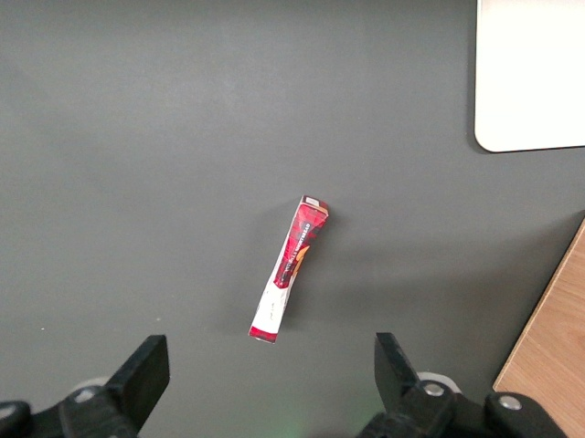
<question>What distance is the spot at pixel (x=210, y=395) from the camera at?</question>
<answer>approximately 0.649 m</answer>
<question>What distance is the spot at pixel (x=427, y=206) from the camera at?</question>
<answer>approximately 0.576 m</answer>
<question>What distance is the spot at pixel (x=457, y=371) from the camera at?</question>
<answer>approximately 0.633 m</answer>
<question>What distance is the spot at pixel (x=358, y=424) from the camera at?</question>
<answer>approximately 0.656 m</answer>
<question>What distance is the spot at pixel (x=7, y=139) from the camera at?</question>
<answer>approximately 0.564 m</answer>
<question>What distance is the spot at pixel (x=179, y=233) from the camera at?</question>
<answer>approximately 0.590 m</answer>
